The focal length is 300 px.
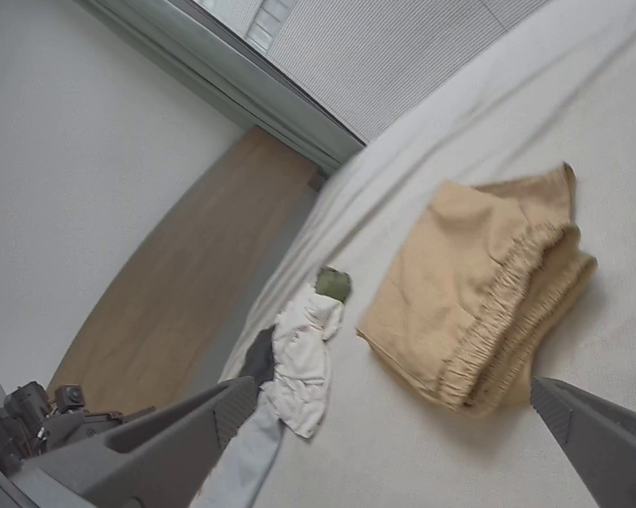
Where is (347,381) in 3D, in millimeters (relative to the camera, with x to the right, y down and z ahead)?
(35, 175, 394)

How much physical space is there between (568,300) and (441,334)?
0.327 feet

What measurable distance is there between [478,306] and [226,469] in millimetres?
553

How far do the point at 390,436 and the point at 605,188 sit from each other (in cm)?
32.1

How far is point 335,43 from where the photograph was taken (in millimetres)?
1066

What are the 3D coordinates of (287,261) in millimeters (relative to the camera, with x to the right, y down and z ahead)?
(-111, 28, 1101)

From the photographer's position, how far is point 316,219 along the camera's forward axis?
114.3 centimetres

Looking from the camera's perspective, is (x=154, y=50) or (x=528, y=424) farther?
(x=154, y=50)

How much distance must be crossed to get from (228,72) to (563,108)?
131.8 cm

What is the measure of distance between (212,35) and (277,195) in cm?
79.0

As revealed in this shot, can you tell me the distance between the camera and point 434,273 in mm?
282

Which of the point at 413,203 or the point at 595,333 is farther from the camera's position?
the point at 413,203

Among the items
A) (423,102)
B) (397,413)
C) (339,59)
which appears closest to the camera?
(397,413)

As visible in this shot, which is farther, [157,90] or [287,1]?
[157,90]

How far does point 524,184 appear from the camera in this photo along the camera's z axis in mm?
268

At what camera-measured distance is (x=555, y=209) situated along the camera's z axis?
0.224 meters

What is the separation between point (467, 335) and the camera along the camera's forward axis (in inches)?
7.41

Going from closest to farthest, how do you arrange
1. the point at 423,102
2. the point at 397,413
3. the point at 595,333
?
the point at 595,333, the point at 397,413, the point at 423,102

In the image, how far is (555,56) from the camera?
341 millimetres

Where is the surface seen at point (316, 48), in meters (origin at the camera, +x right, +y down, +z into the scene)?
(-0.046, -0.876, 1.120)

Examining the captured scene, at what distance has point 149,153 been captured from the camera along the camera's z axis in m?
1.200

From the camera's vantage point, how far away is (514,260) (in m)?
0.179

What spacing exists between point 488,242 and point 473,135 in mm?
322
